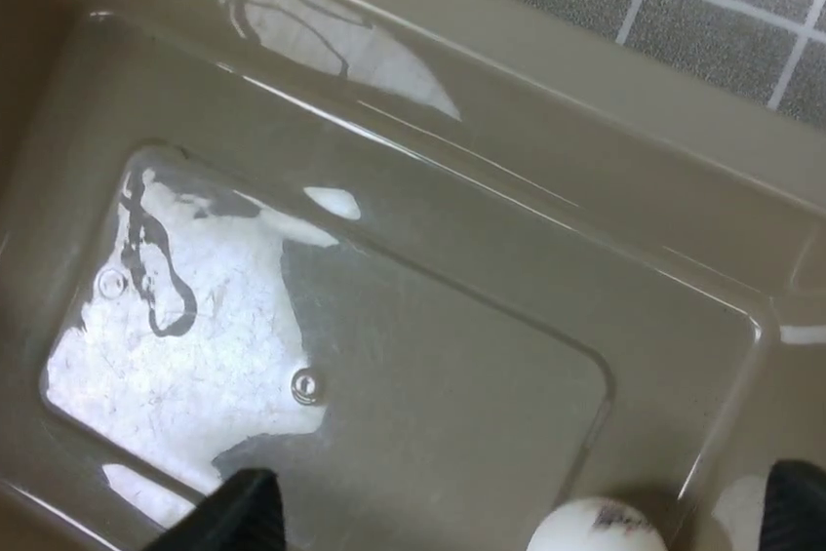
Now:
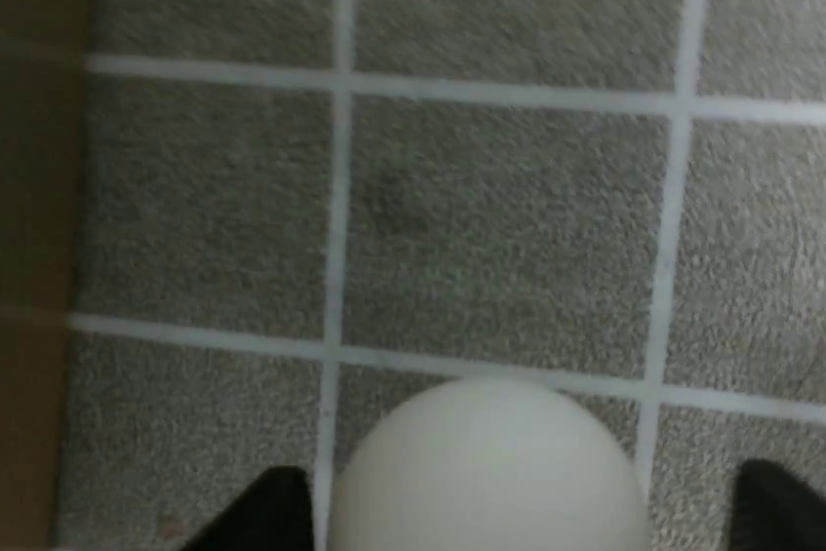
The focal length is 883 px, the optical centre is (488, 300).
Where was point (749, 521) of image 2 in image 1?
on the gripper
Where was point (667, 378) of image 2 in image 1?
out of view
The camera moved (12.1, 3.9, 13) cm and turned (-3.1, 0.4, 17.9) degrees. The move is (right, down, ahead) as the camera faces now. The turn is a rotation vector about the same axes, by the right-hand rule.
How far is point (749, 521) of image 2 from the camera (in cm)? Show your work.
Match in image 1: it moves with the camera, so can't triangulate
Depth ≈ 10.8 cm
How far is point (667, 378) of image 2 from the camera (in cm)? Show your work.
Match in image 1: out of view, so can't triangulate
Depth ≈ 13.0 cm
